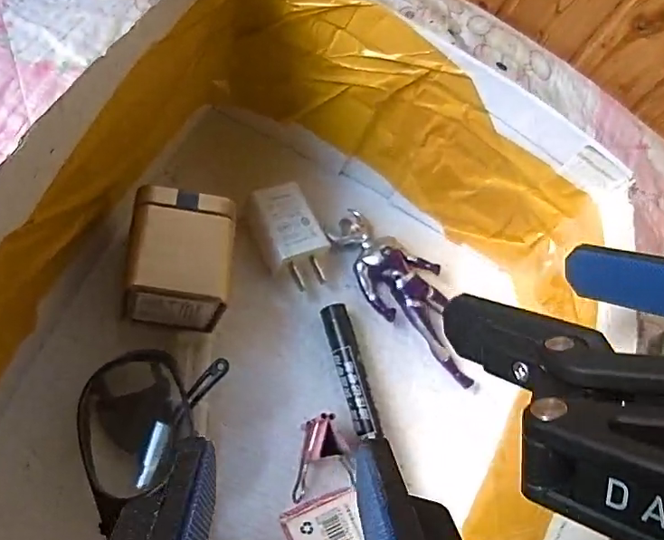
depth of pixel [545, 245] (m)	0.311
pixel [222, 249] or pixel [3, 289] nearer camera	pixel [3, 289]
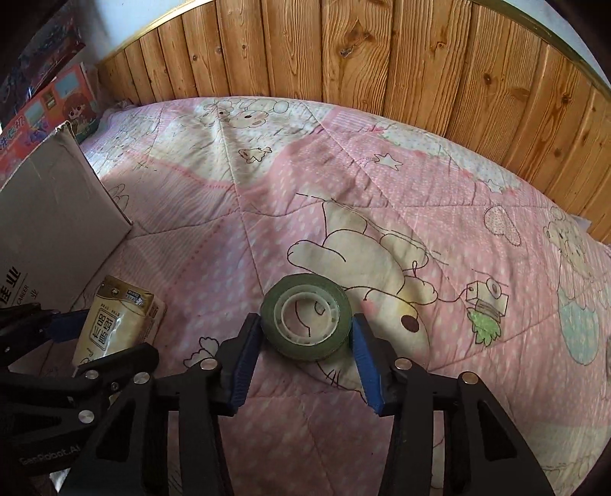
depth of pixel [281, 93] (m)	0.302
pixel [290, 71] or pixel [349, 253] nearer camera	pixel [349, 253]
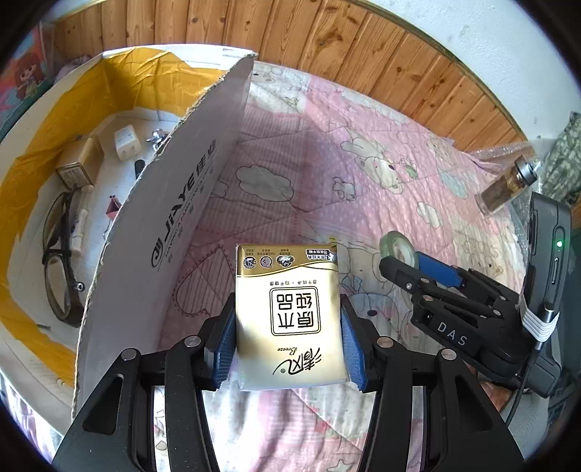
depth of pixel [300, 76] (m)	0.378
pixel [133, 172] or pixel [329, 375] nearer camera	pixel [329, 375]
